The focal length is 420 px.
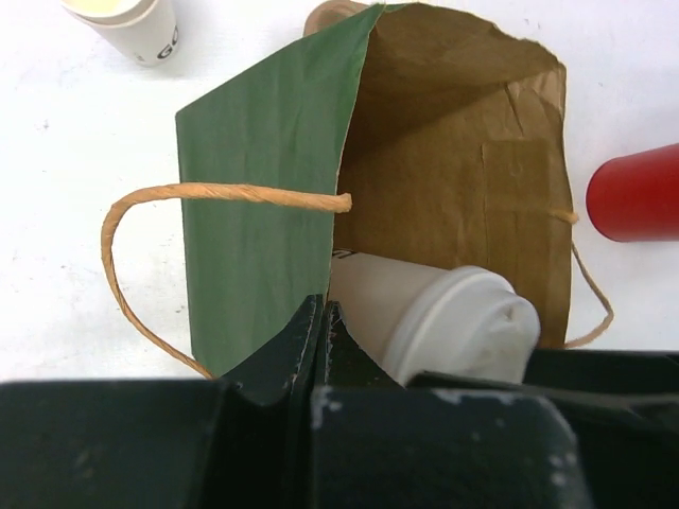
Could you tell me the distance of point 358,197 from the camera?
33.9cm

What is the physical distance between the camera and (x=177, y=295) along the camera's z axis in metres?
0.45

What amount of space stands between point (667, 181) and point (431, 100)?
0.31 metres

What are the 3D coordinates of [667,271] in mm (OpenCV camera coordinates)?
(426, 16, 531)

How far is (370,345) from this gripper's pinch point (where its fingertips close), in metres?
0.03

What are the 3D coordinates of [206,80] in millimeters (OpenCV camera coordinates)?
(-141, -192, 445)

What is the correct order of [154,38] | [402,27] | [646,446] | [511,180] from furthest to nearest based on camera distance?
1. [154,38]
2. [511,180]
3. [402,27]
4. [646,446]

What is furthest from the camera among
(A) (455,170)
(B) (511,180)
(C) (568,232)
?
(A) (455,170)

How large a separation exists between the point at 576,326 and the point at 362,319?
45.2 cm

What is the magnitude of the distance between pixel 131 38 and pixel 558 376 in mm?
409

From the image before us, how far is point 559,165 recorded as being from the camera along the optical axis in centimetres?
21.5

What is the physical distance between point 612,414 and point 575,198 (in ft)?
1.61

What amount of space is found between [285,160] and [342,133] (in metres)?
0.04

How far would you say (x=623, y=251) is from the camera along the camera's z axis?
0.52 metres

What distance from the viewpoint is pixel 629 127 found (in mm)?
515

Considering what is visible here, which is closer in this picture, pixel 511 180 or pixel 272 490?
pixel 272 490

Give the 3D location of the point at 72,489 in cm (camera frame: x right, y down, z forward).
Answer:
(-1.9, 1.6, 2.9)

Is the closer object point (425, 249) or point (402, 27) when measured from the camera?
point (402, 27)

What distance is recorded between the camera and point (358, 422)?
3.2cm

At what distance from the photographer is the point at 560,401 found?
0.10m

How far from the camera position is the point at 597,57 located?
0.51 metres

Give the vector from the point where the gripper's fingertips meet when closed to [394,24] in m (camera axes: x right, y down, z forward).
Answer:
(0.029, -0.115, 0.023)

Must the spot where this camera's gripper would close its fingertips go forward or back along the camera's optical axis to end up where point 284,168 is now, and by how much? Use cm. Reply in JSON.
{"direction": "forward", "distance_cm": 2.1}

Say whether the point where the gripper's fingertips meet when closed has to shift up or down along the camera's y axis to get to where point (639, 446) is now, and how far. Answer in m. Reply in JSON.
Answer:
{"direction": "down", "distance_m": 0.023}

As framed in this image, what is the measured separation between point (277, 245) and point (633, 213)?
44.5cm

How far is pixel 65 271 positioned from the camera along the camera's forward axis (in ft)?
1.42
